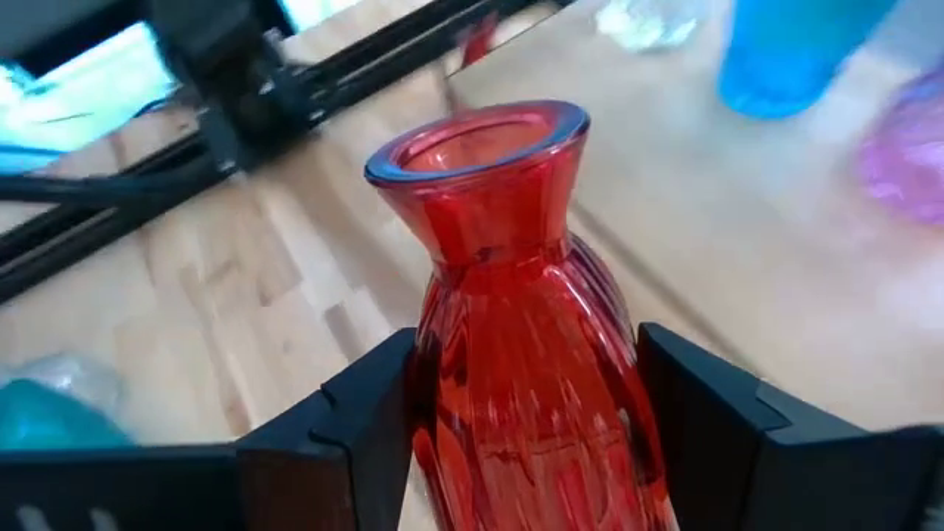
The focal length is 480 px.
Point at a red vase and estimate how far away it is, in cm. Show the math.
Location: (536, 440)
Edges: (417, 349), (624, 309)
Size in the image = √((624 − 417)² + (349 − 309)²) = 211 px
Actual size ≈ 4.0 cm
Distance = focal length × actual size ÷ size in the image = 480 × 4.0 ÷ 211 = 9.1 cm
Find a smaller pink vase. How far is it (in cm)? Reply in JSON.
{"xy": [903, 148], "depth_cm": 21.1}
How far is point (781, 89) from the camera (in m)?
0.246
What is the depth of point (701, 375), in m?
0.078
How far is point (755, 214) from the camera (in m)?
0.236
